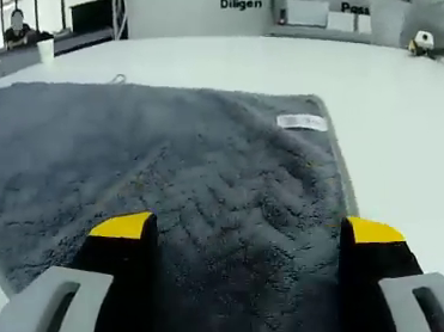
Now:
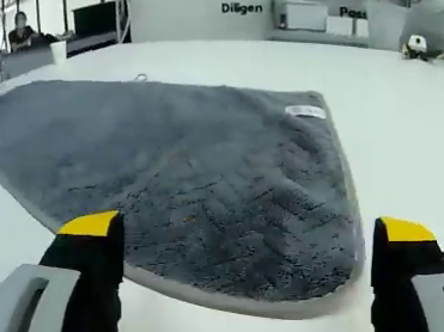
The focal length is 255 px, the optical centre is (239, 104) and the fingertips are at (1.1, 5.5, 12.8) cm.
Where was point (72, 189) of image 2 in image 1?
[14, 221]
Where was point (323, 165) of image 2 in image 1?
[322, 203]
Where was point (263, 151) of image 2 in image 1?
[248, 176]
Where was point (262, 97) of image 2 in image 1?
[250, 104]
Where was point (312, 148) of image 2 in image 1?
[308, 177]
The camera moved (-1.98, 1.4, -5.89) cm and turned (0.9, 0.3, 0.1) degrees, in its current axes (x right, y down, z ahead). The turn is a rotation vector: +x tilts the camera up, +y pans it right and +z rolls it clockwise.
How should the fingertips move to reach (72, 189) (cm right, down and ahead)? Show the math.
Same point in image 1: (14, 221)
Lens distortion: too large to triangulate
Estimated depth: about 17.1 cm
Right of the camera: about -14.1 cm
Down from the camera: about 7.1 cm
Offset = (right, down, depth) - fingertips = (-14.1, 7.1, 17.1) - (1.1, 5.5, 12.8) = (-15.2, 1.6, 4.3) cm
If I closed now, would that point be between the fingertips? no
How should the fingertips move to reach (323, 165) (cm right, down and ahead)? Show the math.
Same point in image 1: (322, 203)
Lens distortion: too large to triangulate
Estimated depth: about 21.2 cm
Right of the camera: about 7.4 cm
Down from the camera: about 5.4 cm
Offset = (right, down, depth) - fingertips = (7.4, 5.4, 21.2) - (1.1, 5.5, 12.8) = (6.3, -0.1, 8.4) cm
If I closed now, would that point be between the fingertips? no
